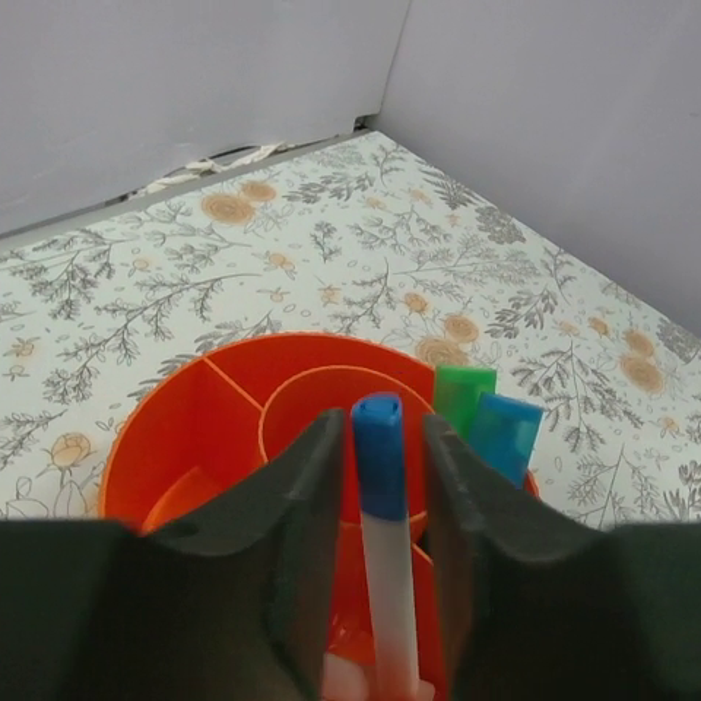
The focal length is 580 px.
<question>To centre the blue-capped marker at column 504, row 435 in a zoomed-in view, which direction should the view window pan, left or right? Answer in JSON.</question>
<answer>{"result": "right"}</answer>
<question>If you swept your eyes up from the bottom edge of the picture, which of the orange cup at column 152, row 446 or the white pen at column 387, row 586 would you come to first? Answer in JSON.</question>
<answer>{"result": "the white pen"}</answer>
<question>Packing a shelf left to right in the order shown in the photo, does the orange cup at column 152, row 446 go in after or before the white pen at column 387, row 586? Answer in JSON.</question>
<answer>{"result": "before"}</answer>
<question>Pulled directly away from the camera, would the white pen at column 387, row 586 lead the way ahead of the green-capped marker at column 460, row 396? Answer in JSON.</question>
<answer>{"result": "no"}</answer>
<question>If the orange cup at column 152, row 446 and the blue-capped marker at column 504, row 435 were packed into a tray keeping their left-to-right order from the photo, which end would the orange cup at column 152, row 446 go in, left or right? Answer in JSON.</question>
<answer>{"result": "left"}</answer>
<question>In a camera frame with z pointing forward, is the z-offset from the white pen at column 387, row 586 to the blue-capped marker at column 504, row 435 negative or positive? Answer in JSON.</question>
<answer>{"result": "positive"}</answer>
